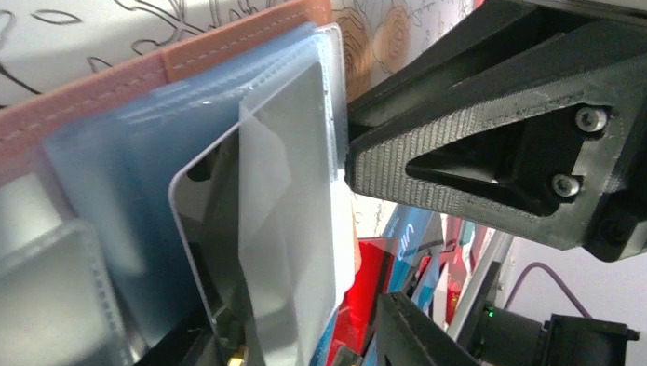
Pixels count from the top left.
Work out how far the card at (277, 224) is from the camera's viewpoint. Answer in metres. Round it.
=> 0.10 m
Farther one, pixel (248, 203) or pixel (315, 338)?
=> pixel (315, 338)
Is pixel (289, 182) at less than 0.07 m from the camera?
=> no
How far back from the lens is pixel (488, 344), in metres? Round it.
=> 0.45 m
How far from the camera would you say pixel (170, 322) is, in metres? Round it.
=> 0.08 m
I'd like the distance from the camera to pixel (631, 186). Answer in metres. Round it.
=> 0.12 m
What's the distance to pixel (289, 155) from the camera position, in metres? Round it.
=> 0.09 m
For the log: distance between pixel (170, 322) and the card at (277, 224), in metres? Round it.
=> 0.03 m
